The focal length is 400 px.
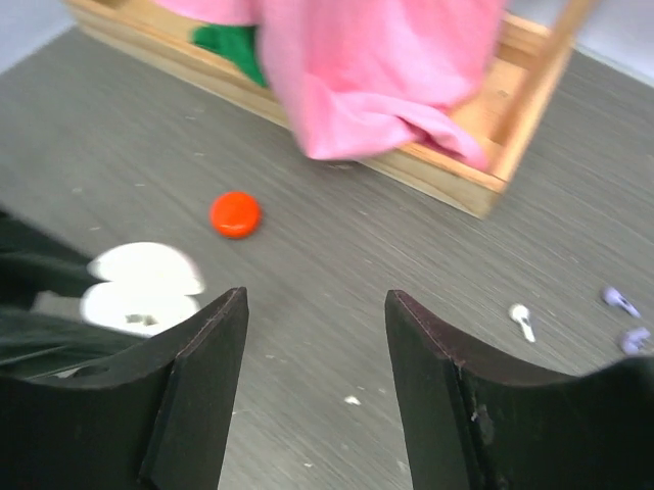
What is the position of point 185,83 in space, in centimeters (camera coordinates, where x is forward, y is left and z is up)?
(49.4, 16.8, 20.6)

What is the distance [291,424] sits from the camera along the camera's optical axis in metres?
0.341

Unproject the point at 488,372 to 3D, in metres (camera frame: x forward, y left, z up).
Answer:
(0.072, -0.030, -0.022)

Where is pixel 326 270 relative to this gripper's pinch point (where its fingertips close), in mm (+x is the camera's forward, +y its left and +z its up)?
(246, -7, -2)

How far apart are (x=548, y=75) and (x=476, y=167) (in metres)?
0.101

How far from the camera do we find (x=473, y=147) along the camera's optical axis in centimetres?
39.4

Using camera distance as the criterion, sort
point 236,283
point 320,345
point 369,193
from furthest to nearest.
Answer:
point 369,193
point 236,283
point 320,345

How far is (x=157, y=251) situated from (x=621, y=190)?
1.538 feet

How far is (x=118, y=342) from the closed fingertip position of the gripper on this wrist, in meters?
0.101

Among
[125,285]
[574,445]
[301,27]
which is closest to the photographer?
[574,445]

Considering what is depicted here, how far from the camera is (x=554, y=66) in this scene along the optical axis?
14.21 inches

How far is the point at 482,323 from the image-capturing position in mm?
372

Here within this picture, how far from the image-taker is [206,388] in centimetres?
10.0

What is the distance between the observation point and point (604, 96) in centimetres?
47.5

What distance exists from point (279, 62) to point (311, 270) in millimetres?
190

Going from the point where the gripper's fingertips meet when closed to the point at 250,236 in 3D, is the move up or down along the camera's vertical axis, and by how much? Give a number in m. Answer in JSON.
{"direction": "up", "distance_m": 0.031}

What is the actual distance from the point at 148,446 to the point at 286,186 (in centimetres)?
37.9

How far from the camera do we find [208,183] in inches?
17.19

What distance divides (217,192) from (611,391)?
425 mm

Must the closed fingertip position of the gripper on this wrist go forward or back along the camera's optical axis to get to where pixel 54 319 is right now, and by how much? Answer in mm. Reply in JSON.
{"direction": "forward", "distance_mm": 23}

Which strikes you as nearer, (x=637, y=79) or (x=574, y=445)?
(x=574, y=445)

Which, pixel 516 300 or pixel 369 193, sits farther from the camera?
pixel 369 193

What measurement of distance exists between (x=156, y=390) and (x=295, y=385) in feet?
0.979

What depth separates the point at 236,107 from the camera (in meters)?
0.477

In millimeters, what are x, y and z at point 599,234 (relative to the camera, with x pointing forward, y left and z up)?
(405, -283, 16)

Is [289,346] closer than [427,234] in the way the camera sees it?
Yes

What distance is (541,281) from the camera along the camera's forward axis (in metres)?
0.387
